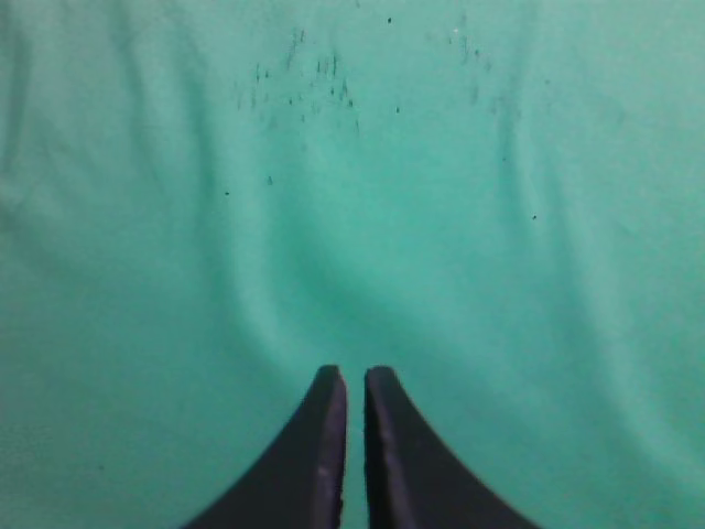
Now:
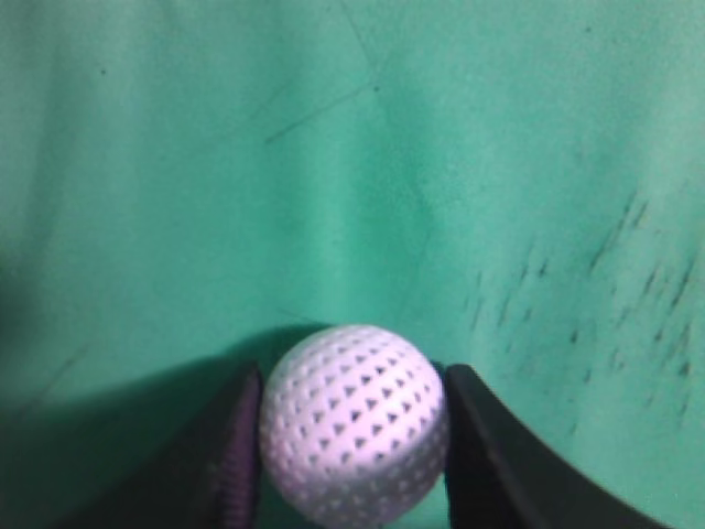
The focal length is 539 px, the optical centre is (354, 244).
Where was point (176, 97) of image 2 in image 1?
[73, 40]
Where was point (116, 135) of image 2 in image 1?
[46, 64]
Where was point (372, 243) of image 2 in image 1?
[180, 82]
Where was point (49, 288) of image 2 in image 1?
[19, 147]
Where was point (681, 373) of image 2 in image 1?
[349, 106]
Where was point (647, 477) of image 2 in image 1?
[350, 164]
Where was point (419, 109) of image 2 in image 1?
[188, 16]
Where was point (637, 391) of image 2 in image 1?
[330, 121]
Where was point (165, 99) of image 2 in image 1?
[68, 43]
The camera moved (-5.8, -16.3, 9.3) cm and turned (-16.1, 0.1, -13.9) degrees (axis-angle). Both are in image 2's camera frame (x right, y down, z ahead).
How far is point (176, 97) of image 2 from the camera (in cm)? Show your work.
In image 1: (73, 40)
Lens distortion: small
With the camera's turn undone = (73, 40) rotated by (16.1, -0.1, 13.9) degrees = (107, -239)
Disparity in y = -239 - 97 = -336 px
Pixels from centre = -239 - 244 = -483 px
Depth = (focal length × move down - pixels from centre × move ahead) / disparity = (539 × (-16.3) - (-483) × 9.3) / (-336) = (-8785.7 - (-4491.9)) / (-336) = -4293.8 / (-336) = 12.8 cm
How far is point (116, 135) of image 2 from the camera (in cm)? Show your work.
In image 1: (46, 64)
Lens distortion: small
With the camera's turn undone = (46, 64) rotated by (16.1, -0.1, 13.9) degrees = (72, -214)
Disparity in y = -214 - 135 = -349 px
Pixels from centre = -214 - 244 = -458 px
Depth = (focal length × move down - pixels from centre × move ahead) / disparity = (539 × (-16.3) - (-458) × 9.3) / (-349) = (-8785.7 - (-4259.4)) / (-349) = -4526.3 / (-349) = 13.0 cm
